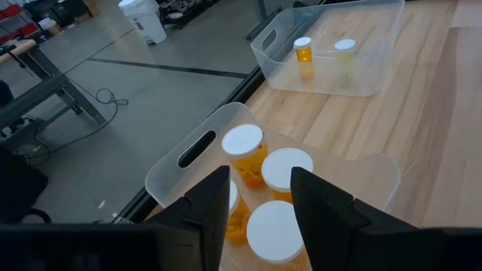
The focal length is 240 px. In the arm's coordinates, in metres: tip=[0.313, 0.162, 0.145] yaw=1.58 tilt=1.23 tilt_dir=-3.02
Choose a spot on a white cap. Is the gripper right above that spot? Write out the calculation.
White cap: at (287, 158)
Where the gripper would land: (296, 259)
Error right in the picture ≈ 0.006 m (as if seen from straight overhead; perspective puts the point's pixel left of the landing spot)
Error up in the picture ≈ 0.090 m
Picture right, in the arm's axes = (cos(yaw), sin(yaw)) = (cos(1.58), sin(1.58)) = (-0.009, 1.000)
Picture up, in the arm's axes = (-sin(yaw), cos(yaw)) = (-1.000, -0.009)
Move = error right * picture right + error up * picture up = 0.006 * (-0.009, 1.000) + 0.090 * (-1.000, -0.009) = (-0.090, 0.005) m
New position = tip + move = (0.313, 0.162) + (-0.090, 0.005) = (0.223, 0.167) m
Length of the move = sqrt((-0.090)^2 + 0.005^2) = 0.090 m
Lined up (within 0.02 m)? 0.090 >= 0.02, so no
